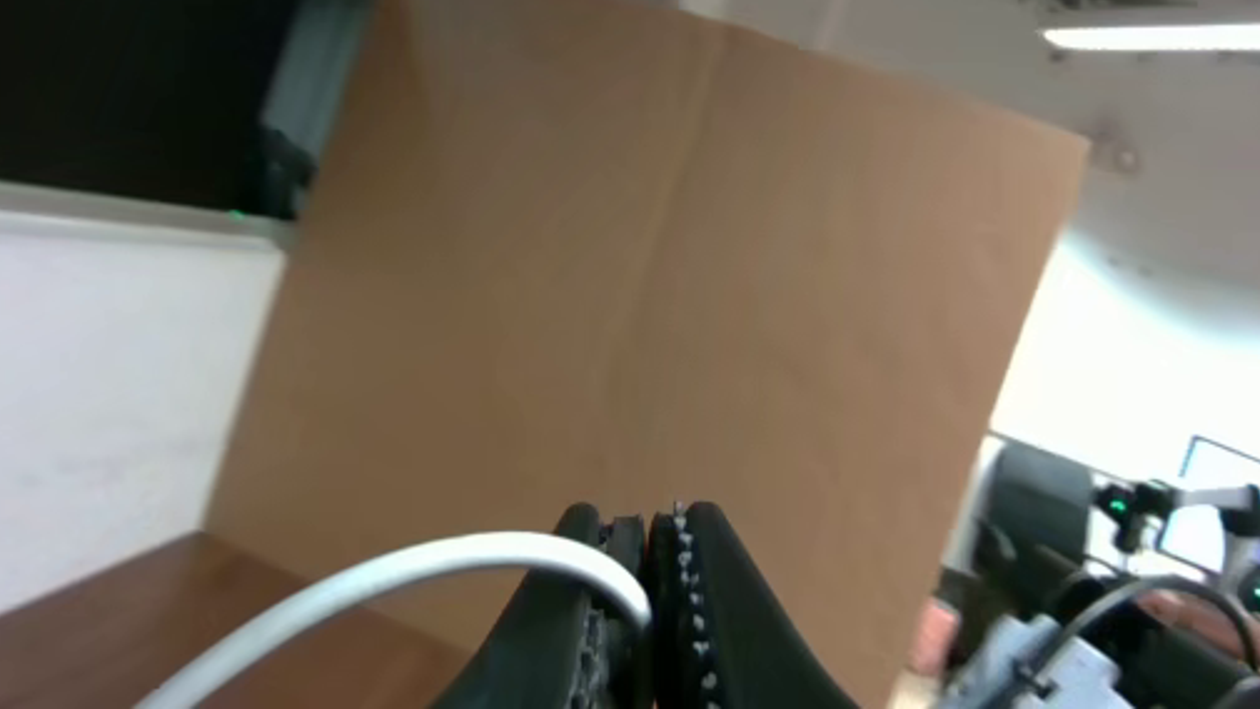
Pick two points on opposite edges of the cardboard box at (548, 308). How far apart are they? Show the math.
Physical span ≈ 80.4 cm
Endpoints: (300, 231), (976, 442)
Span in the image = √((976 - 300)² + (442 - 231)²) = 708 px
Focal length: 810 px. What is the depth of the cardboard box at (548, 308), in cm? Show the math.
Distance from the camera = focal length × physical span / span in the image = 810 × 80.4 / 708 = 92.0 cm
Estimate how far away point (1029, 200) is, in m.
0.86
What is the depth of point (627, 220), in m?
0.91
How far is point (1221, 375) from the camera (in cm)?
338.3
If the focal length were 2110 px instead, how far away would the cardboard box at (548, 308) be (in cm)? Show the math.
Distance from the camera = focal length × physical span / span in the image = 2110 × 80.4 / 708 = 239.6 cm
